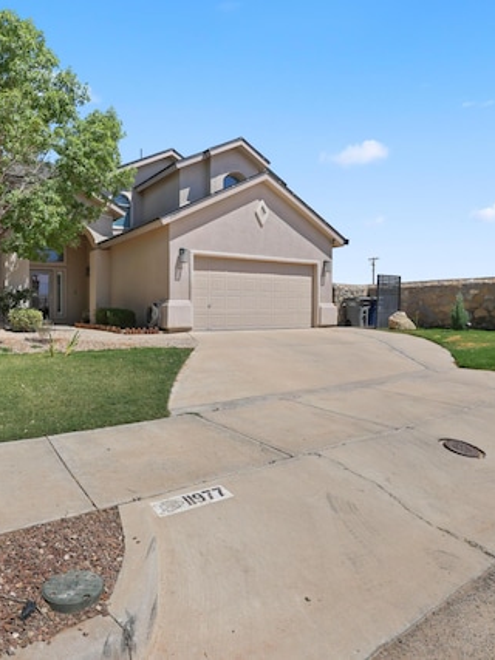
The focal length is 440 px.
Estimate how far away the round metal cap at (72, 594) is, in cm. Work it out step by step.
Edges: (41, 597), (103, 580)
True span ≈ 36.5 cm
Apparent span = sqrt((103 - 41)^2 + (597 - 580)^2) = 64 px
Distance = focal length * true span / apparent span = 440 * 36.5 / 64 = 250.9 cm
